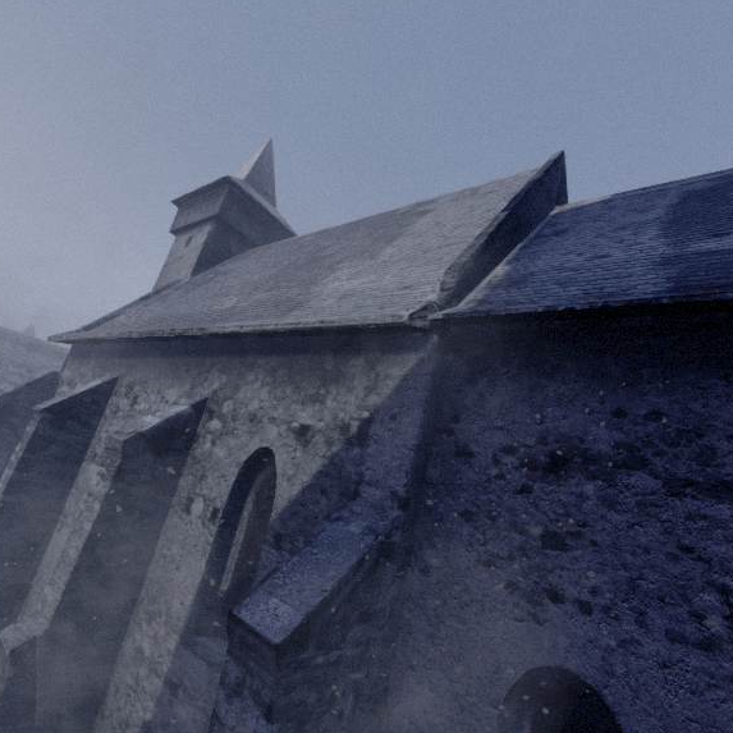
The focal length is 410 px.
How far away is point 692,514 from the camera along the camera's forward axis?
3329mm

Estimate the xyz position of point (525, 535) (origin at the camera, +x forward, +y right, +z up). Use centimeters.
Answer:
(395, 148, -158)

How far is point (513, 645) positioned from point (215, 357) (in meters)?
6.28

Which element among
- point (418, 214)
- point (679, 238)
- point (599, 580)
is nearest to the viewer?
point (599, 580)

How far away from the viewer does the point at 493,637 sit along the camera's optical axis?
381 cm

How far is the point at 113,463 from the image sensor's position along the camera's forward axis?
20.5 ft

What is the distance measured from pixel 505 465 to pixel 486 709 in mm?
2088

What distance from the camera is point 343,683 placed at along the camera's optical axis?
3.78 metres

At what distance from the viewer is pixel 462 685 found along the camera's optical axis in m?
3.82

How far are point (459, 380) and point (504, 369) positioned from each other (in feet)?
1.74

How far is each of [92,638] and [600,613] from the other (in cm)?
667

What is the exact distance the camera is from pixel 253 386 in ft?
21.7

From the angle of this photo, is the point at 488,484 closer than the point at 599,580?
No

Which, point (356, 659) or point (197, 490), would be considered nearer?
point (356, 659)

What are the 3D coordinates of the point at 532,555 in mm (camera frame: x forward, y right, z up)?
(3854, 1514, -1729)

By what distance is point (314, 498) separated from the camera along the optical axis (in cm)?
509

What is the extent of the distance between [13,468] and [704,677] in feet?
37.0

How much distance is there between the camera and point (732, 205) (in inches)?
222

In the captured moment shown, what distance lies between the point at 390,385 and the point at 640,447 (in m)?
2.53

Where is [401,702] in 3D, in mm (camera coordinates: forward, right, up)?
(4067, 325, -3258)

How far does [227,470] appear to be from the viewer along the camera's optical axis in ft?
20.5

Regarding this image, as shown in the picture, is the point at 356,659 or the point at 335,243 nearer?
the point at 356,659

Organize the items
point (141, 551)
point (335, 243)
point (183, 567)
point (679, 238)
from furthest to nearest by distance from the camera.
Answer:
point (335, 243), point (141, 551), point (183, 567), point (679, 238)
